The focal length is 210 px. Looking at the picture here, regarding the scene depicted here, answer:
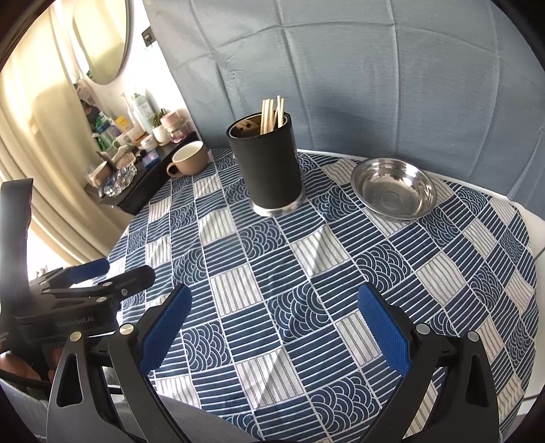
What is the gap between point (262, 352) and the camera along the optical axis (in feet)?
0.807

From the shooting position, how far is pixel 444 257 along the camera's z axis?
255mm

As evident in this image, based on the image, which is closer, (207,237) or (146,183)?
(207,237)

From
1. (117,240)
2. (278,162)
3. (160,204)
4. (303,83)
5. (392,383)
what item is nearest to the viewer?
(392,383)

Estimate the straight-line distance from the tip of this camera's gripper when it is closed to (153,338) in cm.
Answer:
8.1

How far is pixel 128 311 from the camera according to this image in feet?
1.053

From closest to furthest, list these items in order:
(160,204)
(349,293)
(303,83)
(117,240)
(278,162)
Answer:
(349,293) → (278,162) → (303,83) → (160,204) → (117,240)

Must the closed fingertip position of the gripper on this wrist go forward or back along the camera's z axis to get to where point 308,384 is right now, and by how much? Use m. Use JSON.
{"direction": "forward", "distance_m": 0.076}

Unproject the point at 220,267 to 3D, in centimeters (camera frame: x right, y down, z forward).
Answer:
(-8.9, 7.0, 34.7)

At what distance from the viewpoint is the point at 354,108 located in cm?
35.0

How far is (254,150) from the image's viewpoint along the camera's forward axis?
0.969ft

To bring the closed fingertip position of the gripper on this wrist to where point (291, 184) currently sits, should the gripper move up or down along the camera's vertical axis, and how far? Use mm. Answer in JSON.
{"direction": "up", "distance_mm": 109}

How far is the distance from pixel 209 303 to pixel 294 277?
0.464ft

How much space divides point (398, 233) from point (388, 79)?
0.916 ft

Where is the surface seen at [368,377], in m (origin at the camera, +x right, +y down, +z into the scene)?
(0.120, 0.188, 0.192)

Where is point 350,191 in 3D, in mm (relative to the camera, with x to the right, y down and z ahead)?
(154, -68, 390)

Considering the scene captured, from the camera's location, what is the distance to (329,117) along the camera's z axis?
393 millimetres

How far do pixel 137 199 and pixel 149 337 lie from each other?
1.857 ft

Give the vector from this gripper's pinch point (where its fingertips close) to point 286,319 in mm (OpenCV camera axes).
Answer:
(18, 91, 139)

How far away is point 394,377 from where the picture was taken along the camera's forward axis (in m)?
0.179

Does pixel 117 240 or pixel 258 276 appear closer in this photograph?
pixel 258 276

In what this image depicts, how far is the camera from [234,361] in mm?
243

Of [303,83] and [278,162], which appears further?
[303,83]

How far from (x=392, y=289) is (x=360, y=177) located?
0.697 ft

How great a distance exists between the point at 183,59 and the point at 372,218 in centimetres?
60.3

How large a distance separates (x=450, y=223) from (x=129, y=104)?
3.361 ft

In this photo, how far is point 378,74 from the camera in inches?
10.40
